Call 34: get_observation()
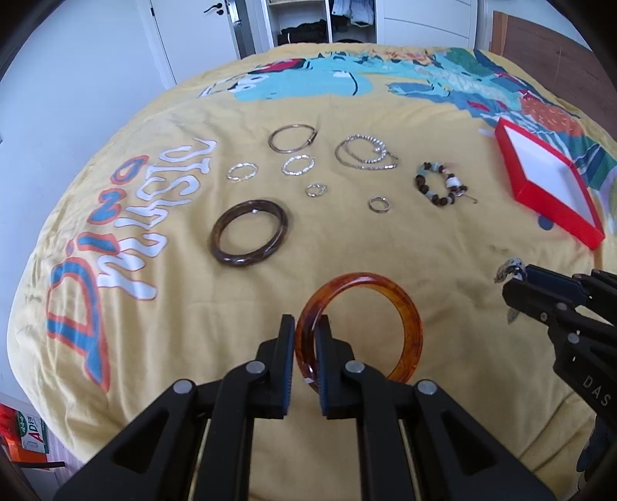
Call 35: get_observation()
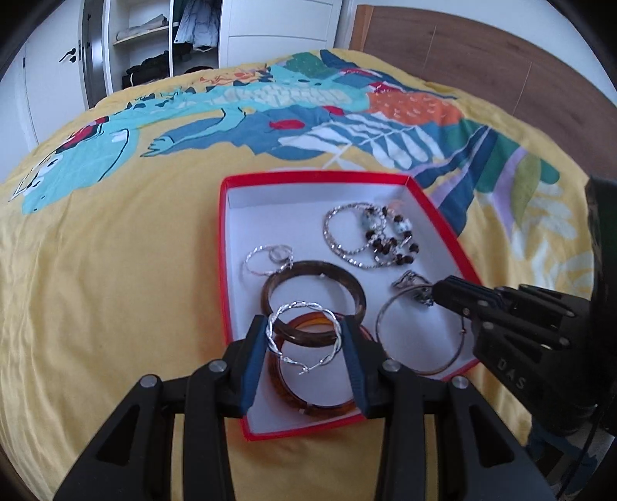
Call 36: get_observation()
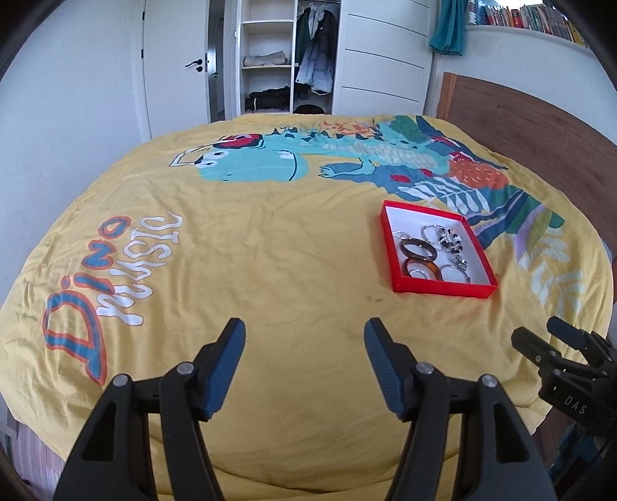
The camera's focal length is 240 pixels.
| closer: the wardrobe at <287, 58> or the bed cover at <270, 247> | bed cover |
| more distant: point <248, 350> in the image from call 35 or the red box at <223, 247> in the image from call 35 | red box at <223, 247> in the image from call 35 |
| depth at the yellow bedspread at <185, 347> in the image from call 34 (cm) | 15.4 |
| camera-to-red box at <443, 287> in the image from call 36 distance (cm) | 32.3 |
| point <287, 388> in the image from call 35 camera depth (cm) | 13.2 |
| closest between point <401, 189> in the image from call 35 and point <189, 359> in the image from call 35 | point <189, 359> in the image from call 35 |
